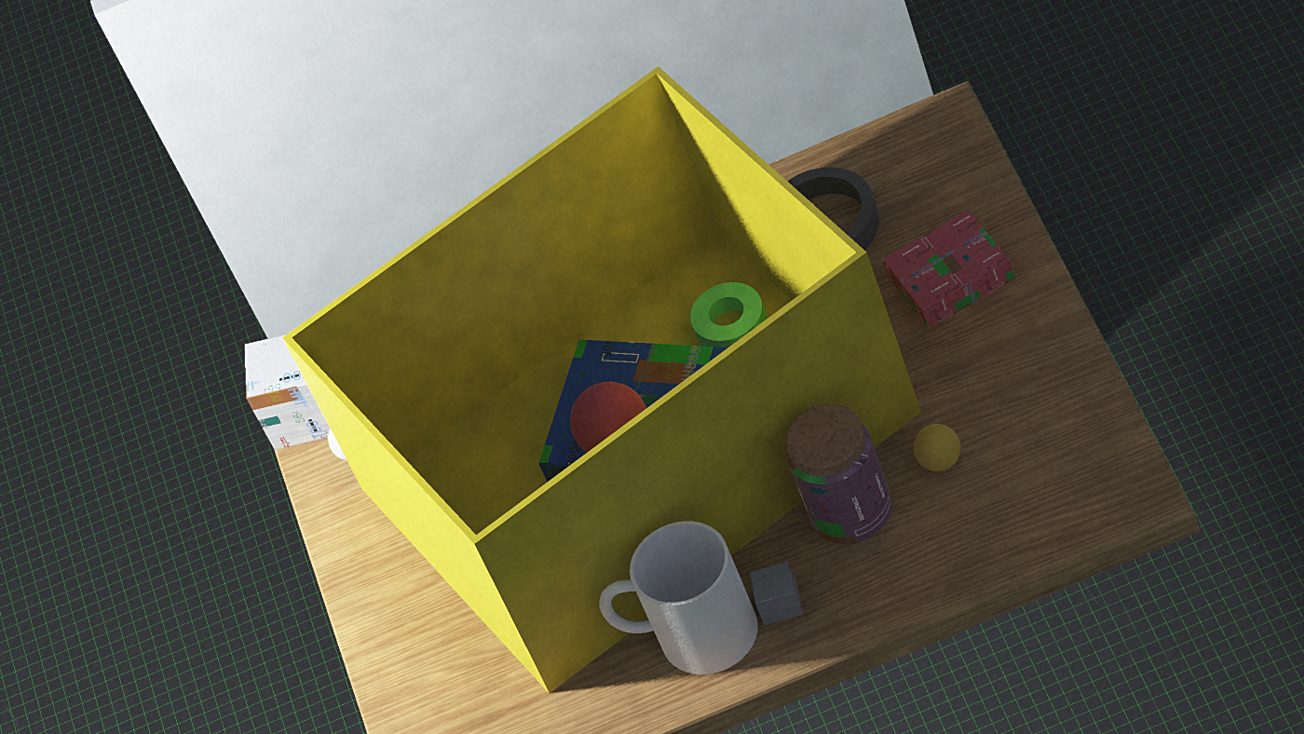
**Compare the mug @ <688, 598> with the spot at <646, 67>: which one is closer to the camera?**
The mug @ <688, 598>.

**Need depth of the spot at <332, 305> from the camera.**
11.3 ft.

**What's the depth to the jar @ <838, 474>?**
11.0 ft.

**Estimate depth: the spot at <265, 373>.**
11.8 ft.

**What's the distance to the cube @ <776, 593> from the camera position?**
11.1 ft.

